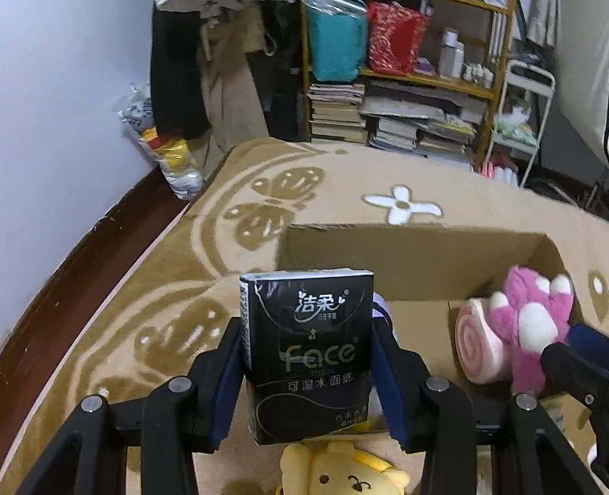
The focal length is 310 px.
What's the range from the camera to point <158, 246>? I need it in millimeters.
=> 405 millimeters
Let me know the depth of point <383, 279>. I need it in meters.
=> 0.275 meters
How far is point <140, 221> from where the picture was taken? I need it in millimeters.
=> 1144 millimeters
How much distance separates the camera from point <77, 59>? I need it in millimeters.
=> 645 millimeters
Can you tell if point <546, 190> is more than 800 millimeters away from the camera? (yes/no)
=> yes
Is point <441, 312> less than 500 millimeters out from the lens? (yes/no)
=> yes
